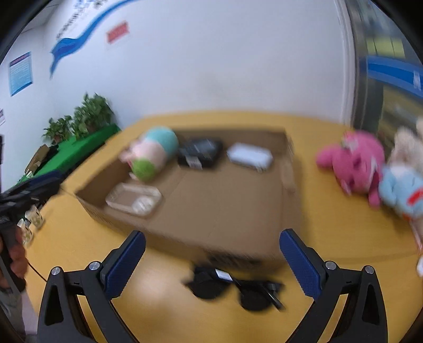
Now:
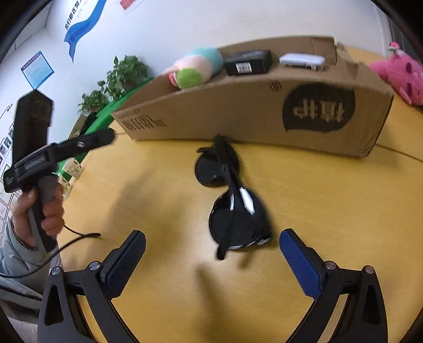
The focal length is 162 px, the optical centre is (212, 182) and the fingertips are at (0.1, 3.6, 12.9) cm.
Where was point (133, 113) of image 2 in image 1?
[91, 209]
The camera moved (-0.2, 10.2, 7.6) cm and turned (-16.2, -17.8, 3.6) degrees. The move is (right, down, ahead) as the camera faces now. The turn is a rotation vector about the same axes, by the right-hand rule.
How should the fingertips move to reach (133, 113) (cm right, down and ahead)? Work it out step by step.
Match in image 1: (91, 209)
Lens distortion: too large to triangulate
Estimated depth ≈ 22.7 cm
Right of the camera ≈ -13.0 cm
Down from the camera ≈ -11.5 cm
From the fingertips = (right, down, depth) - fingertips = (-13.0, -11.5, 22.7) - (0.1, 3.6, 12.9) = (-13.1, -15.1, 9.8) cm
Is that point where the fingertips would close? no
